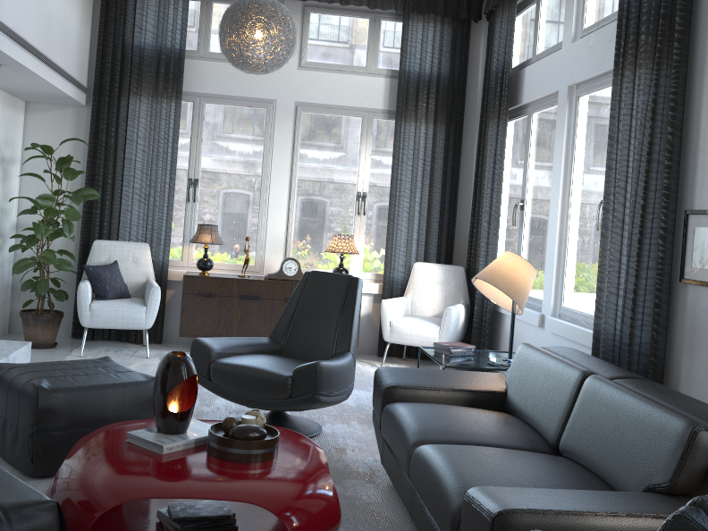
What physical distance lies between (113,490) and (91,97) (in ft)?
15.4

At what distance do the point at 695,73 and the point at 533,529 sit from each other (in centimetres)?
245

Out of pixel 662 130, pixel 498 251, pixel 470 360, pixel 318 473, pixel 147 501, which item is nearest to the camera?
pixel 318 473

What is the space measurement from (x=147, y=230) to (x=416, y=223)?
2.22m

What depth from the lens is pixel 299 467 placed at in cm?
267

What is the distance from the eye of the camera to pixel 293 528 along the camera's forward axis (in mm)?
2410

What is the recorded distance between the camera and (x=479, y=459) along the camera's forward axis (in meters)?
2.67

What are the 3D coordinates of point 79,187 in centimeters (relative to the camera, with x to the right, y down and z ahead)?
(-225, -64, 640)

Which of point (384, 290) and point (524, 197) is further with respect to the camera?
point (384, 290)

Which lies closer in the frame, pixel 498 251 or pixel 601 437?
pixel 601 437

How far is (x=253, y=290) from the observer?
6.16 meters

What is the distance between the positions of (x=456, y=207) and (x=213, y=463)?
177 inches

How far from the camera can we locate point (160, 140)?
6.36 m

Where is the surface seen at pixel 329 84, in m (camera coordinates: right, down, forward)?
(-0.21, -1.53, 6.62)

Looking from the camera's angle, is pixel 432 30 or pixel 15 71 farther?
pixel 432 30

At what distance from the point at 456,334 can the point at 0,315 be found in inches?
140

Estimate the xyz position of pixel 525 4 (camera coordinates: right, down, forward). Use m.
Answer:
(1.32, -2.01, 6.03)

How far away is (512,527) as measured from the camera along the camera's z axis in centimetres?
201

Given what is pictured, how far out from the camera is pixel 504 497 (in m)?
2.15

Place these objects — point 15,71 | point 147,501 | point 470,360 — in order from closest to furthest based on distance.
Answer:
point 147,501 < point 470,360 < point 15,71

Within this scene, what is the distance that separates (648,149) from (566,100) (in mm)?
1402

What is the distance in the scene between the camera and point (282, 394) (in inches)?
151

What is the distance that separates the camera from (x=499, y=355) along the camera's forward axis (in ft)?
15.3
